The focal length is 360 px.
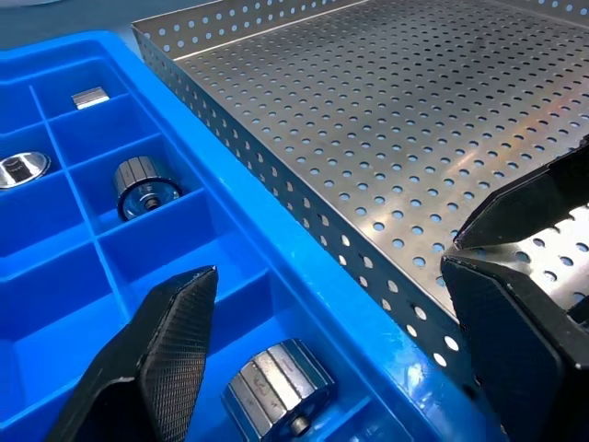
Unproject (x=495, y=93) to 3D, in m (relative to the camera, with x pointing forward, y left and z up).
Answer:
(0.308, -0.170, 0.110)

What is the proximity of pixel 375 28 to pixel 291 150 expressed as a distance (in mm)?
233

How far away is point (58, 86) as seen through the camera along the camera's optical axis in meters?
0.238

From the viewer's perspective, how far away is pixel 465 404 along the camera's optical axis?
0.092 meters

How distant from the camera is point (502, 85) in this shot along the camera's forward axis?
316 mm

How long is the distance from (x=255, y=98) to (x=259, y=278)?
23.0 centimetres

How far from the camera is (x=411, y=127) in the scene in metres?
0.283

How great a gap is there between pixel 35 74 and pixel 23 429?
21.9 cm

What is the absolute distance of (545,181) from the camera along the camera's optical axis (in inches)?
6.57

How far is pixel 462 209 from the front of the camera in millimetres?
222

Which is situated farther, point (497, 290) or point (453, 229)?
point (453, 229)

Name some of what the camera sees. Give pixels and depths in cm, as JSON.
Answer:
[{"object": "roller", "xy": [276, 392], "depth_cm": 10.8}]

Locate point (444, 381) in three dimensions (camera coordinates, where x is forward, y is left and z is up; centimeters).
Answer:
(9.5, -3.9, -4.2)

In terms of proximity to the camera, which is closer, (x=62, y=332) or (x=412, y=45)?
(x=62, y=332)

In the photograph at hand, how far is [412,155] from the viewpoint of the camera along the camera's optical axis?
0.262 meters

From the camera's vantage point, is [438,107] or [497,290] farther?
[438,107]

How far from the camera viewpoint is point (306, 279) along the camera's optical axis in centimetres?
11.5

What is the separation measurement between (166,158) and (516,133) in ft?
0.830
